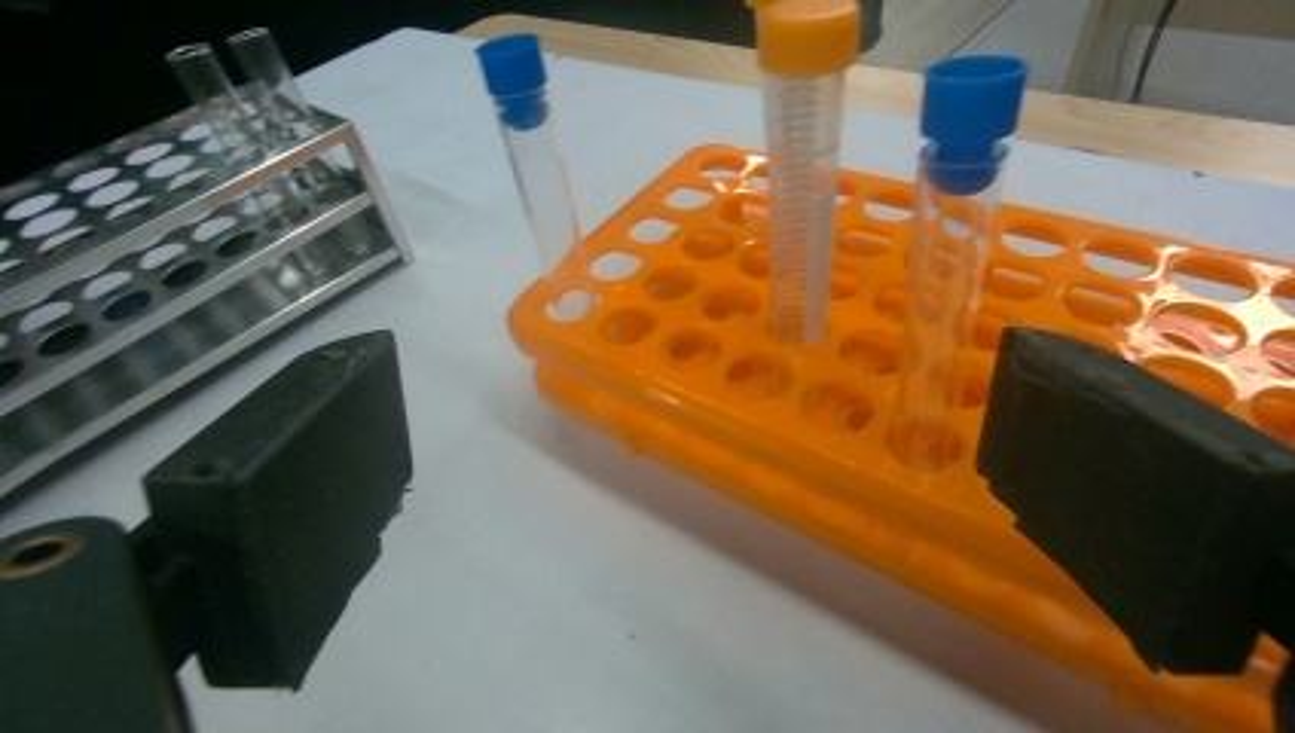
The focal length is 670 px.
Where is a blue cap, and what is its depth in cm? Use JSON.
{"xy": [511, 56], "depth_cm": 15.9}
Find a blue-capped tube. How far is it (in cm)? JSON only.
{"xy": [972, 83], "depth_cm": 10.6}
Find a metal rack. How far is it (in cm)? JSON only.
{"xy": [154, 206], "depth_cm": 24.9}
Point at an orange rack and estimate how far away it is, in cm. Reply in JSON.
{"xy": [762, 413], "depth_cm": 16.9}
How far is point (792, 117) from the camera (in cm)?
14.6
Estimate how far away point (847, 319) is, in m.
0.189
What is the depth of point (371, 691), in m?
0.182
